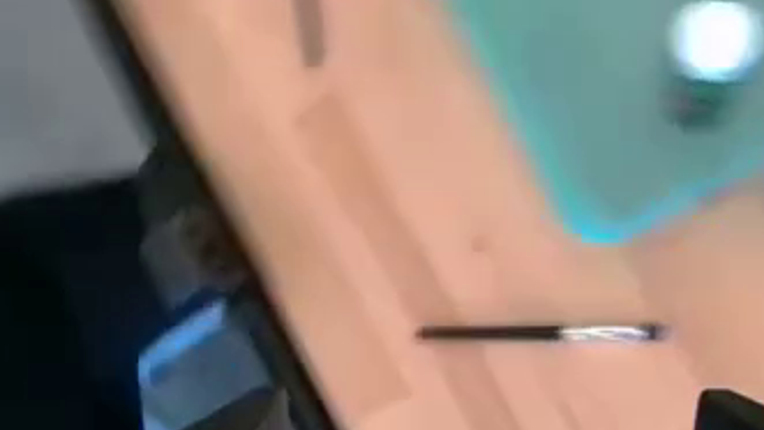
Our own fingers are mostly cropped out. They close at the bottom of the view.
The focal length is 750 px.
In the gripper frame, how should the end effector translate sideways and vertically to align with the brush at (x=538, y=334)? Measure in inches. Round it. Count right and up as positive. [2, -4]
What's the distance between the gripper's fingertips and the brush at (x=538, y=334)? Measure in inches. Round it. 12
